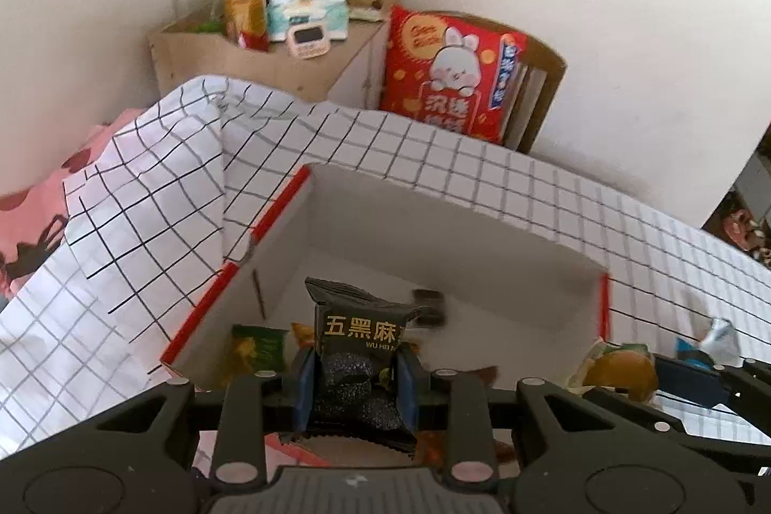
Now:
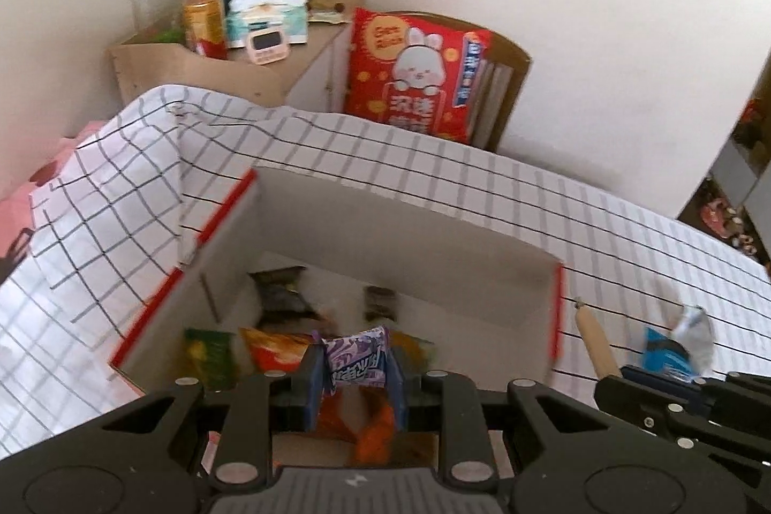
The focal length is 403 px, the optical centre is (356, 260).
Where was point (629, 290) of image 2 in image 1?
[661, 300]
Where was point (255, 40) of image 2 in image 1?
[296, 34]
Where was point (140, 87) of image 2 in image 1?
[178, 76]
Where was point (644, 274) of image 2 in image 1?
[675, 285]
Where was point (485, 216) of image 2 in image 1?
[526, 221]
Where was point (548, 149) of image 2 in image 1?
[578, 154]
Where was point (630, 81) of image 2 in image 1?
[661, 90]
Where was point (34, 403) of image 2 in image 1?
[66, 395]
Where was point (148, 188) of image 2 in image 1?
[189, 179]
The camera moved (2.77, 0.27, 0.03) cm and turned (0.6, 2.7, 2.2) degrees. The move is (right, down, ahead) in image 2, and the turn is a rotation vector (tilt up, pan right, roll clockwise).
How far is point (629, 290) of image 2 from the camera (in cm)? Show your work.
Match in image 1: (661, 300)
Lens distortion: too large to triangulate
Depth ≈ 41.5 cm
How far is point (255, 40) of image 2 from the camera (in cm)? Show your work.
Match in image 1: (296, 34)
Lens distortion: too large to triangulate
Depth ≈ 58.9 cm
